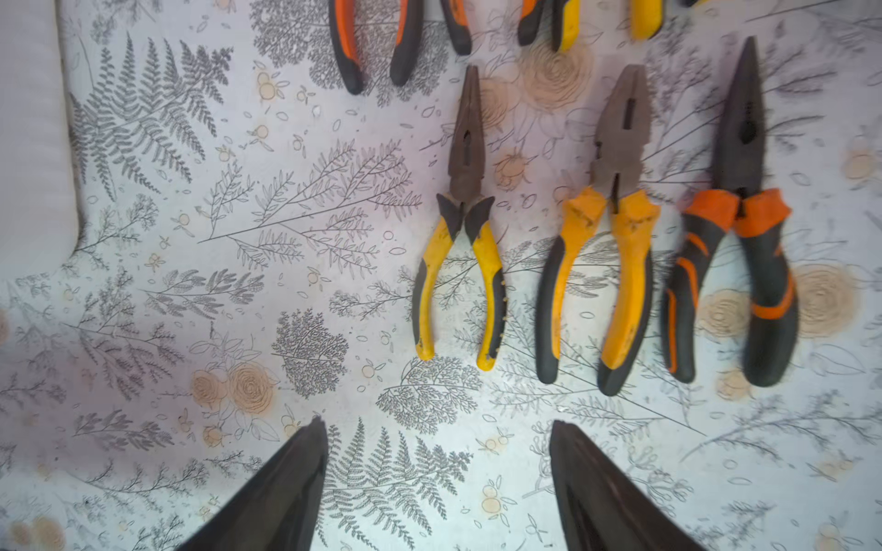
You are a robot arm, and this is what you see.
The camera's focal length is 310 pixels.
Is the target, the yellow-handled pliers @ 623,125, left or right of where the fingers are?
I'm going with right.

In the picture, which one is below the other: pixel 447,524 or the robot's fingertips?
In the picture, pixel 447,524 is below the robot's fingertips.

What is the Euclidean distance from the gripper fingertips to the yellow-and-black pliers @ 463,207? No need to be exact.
Something like 122 millimeters.

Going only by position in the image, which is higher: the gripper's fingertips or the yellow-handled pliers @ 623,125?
The yellow-handled pliers @ 623,125 is higher in the image.

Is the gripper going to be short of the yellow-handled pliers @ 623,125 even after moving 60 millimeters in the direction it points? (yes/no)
yes

